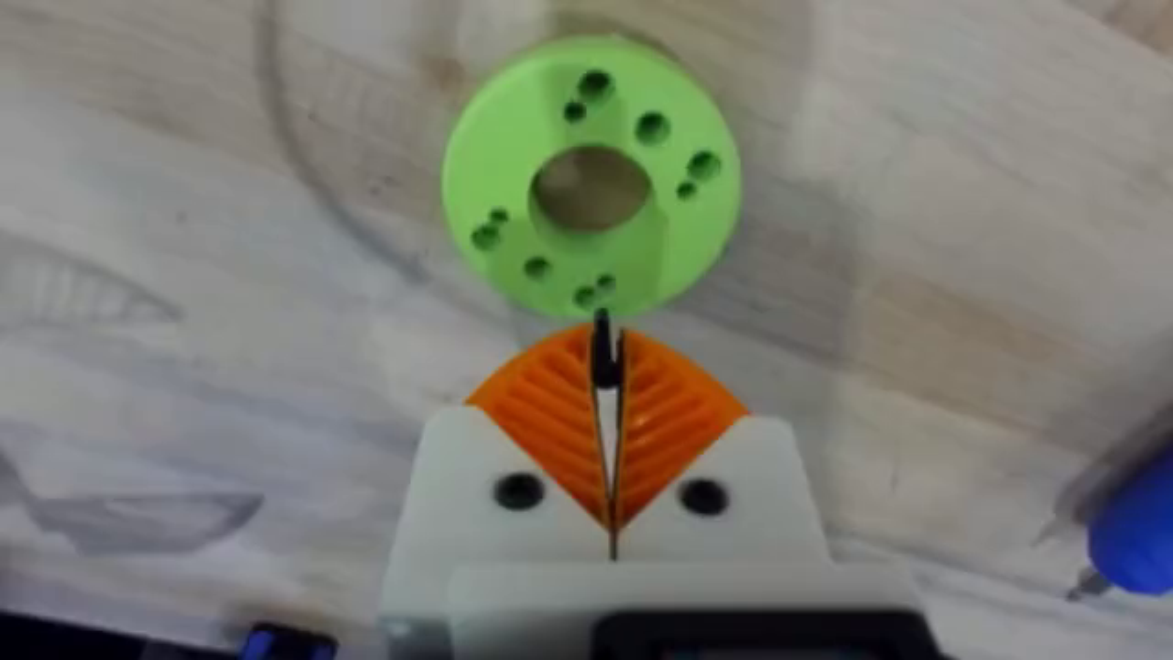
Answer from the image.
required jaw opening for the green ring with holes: 8.7 cm.
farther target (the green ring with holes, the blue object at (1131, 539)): The blue object.
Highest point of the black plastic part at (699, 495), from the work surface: 12.9 cm.
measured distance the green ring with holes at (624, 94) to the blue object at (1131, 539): 28.4 cm.
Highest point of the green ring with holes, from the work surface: 2.1 cm.
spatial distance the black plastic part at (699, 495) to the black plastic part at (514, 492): 3.2 cm.
